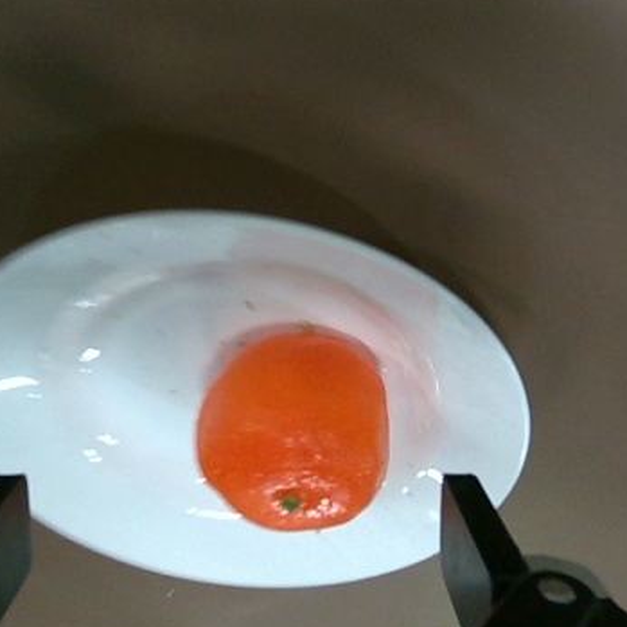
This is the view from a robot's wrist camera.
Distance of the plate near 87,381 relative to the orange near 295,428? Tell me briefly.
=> The distance is about 105 mm.
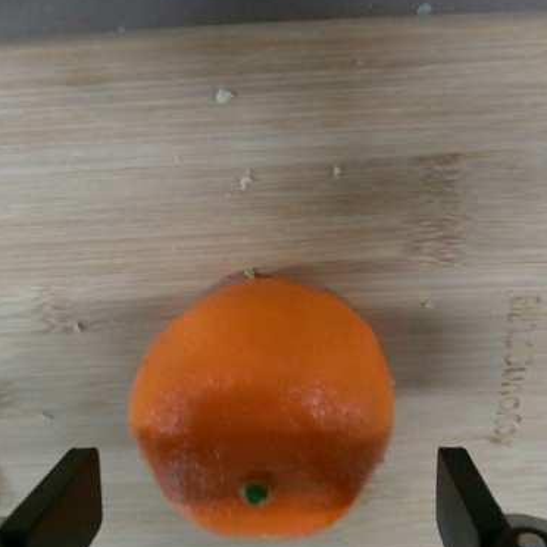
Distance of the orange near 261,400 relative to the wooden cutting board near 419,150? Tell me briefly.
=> The distance is about 80 mm.
